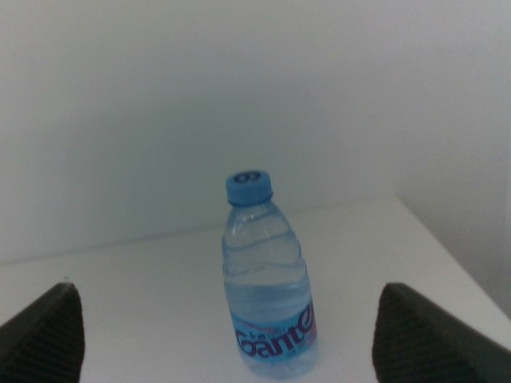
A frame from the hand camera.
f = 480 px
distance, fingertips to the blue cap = 8.2 inches
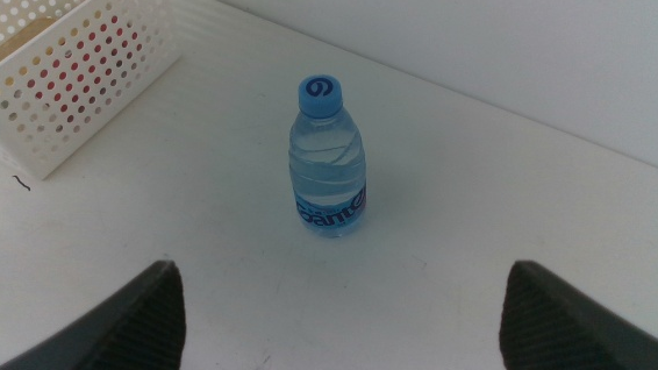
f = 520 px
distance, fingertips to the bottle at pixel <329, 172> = 11.5 inches
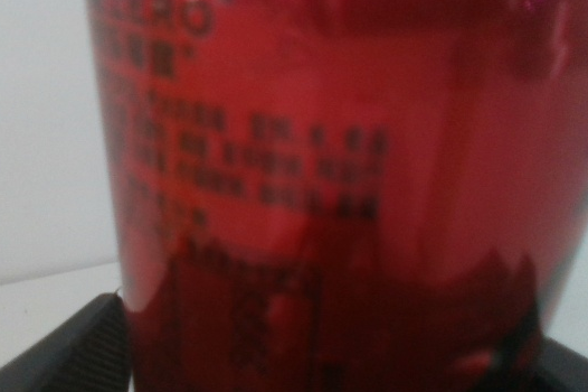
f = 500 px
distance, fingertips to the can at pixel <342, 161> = 1.7 inches
